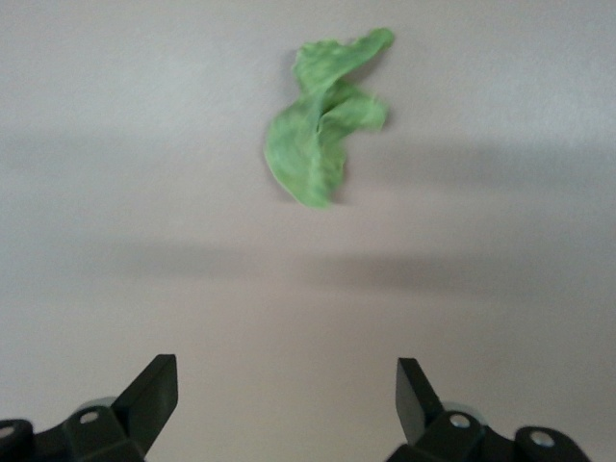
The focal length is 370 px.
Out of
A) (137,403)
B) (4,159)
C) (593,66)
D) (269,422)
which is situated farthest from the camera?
(269,422)

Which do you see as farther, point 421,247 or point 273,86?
point 421,247

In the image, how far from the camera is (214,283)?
1.103 ft

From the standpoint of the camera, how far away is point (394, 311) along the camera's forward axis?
0.330 meters

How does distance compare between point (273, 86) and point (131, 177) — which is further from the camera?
point (131, 177)

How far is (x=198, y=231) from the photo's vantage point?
0.324 metres

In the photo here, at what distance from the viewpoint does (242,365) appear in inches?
14.08

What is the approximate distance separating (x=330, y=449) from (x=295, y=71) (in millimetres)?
356

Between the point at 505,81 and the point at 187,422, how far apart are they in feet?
1.390

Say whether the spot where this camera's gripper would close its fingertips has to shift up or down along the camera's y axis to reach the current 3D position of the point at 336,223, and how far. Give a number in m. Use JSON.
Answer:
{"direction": "up", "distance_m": 0.072}

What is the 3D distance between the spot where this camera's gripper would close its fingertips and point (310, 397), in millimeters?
220

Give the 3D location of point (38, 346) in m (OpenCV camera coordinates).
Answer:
(-0.272, 0.111, 0.370)

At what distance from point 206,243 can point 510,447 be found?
0.273 m

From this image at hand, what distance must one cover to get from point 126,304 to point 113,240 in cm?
6.3

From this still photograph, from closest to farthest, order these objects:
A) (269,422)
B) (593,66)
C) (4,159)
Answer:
1. (593,66)
2. (4,159)
3. (269,422)

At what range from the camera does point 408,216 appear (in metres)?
0.306

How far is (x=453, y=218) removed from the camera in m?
0.304

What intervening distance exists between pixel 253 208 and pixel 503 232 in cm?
20.8

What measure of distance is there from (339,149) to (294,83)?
6.1cm

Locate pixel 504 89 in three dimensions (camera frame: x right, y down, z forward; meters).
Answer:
(0.144, -0.109, 0.275)

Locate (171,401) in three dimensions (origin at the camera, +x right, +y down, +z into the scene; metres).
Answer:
(-0.055, 0.066, 0.147)

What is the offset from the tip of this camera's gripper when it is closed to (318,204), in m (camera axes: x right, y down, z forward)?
(0.016, -0.087, 0.144)

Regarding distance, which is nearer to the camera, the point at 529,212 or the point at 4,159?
the point at 529,212

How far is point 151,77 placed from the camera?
291 mm

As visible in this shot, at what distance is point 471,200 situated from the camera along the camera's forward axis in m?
0.299

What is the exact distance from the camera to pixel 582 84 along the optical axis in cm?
27.0

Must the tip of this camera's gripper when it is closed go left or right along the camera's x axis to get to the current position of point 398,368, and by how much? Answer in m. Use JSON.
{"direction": "right", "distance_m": 0.045}
